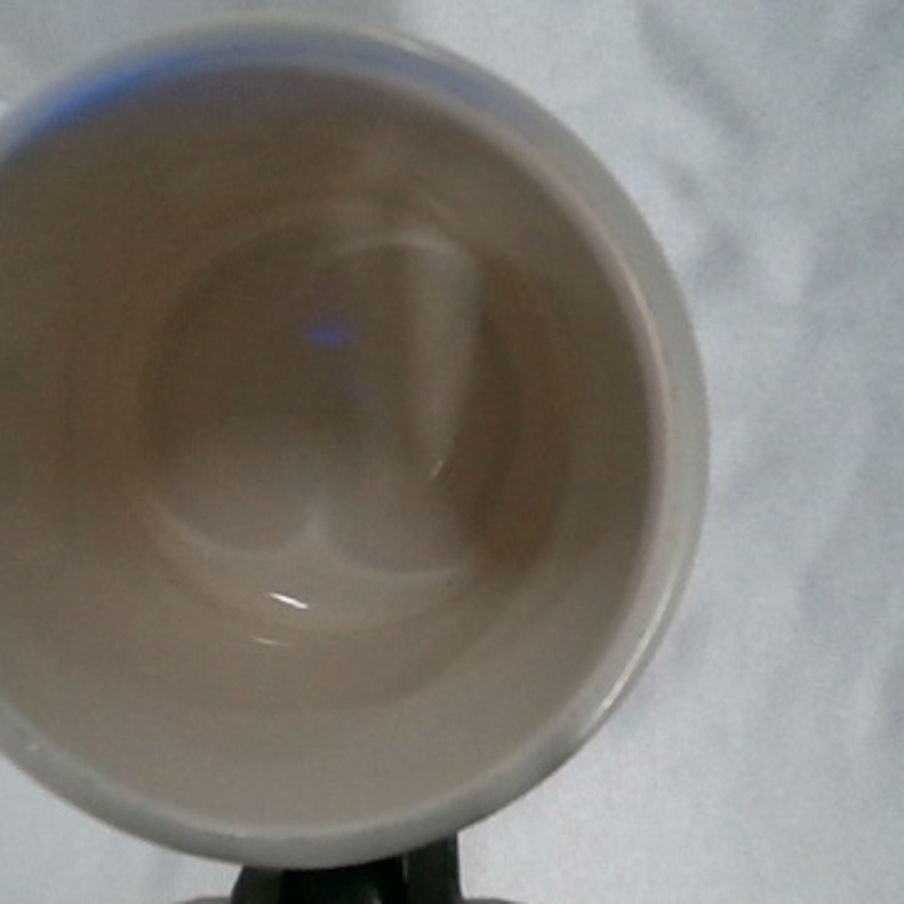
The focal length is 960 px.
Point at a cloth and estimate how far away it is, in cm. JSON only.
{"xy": [900, 783], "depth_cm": 27.9}
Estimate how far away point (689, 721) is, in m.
0.28
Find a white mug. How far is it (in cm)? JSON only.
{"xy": [281, 423], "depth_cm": 19.3}
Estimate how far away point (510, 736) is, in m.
0.13
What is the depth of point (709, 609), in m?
0.27
